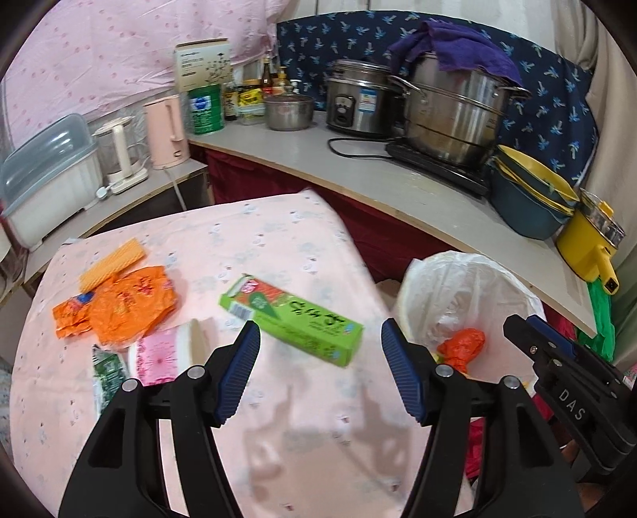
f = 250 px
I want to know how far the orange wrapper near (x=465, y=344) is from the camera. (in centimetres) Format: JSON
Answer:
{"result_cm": 35}
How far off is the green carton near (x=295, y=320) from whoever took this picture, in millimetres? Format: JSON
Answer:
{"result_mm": 249}
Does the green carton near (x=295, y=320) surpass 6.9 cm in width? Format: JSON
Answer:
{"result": false}
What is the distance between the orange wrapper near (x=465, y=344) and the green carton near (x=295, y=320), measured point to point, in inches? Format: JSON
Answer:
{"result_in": 12}
